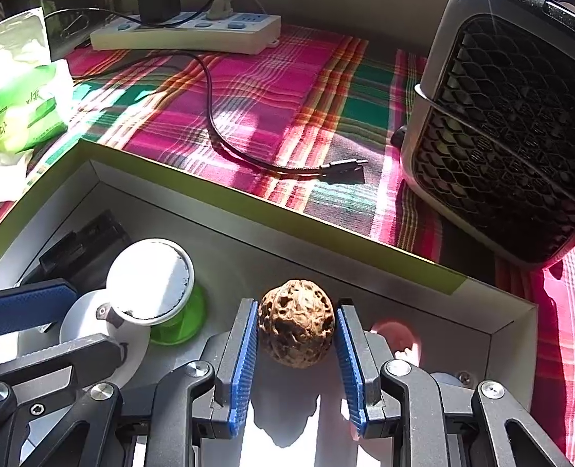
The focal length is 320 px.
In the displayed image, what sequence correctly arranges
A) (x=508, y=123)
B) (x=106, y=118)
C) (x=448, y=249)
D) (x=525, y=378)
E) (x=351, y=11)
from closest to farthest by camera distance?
1. (x=525, y=378)
2. (x=508, y=123)
3. (x=448, y=249)
4. (x=106, y=118)
5. (x=351, y=11)

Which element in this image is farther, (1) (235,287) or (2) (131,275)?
(1) (235,287)

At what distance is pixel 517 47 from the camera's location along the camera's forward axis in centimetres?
8.3

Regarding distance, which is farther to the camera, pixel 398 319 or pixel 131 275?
pixel 398 319

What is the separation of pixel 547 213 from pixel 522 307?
0.158 feet

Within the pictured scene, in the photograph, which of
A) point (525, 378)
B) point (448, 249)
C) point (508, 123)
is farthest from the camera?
point (448, 249)

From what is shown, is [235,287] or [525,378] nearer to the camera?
[525,378]

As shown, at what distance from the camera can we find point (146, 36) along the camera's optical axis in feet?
0.951

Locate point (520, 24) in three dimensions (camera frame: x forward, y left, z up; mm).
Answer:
(76, -89, 80)

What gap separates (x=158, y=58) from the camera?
0.284 meters

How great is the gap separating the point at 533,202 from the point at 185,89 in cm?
25.5

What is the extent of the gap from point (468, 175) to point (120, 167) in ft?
0.573

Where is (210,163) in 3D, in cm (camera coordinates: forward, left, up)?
(18.3, 4.6, 4.2)

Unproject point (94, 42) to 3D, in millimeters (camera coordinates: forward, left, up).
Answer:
(309, 261, 255)

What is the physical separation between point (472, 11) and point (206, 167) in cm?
16.2

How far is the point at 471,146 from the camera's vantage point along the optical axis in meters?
0.123

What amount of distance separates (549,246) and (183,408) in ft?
0.546

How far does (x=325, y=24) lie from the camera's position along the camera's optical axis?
0.382 metres

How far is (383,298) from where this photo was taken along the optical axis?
134mm

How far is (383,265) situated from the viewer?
0.119 m

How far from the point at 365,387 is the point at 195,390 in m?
0.043

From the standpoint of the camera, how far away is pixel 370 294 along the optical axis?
135 mm

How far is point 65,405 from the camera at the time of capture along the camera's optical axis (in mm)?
68
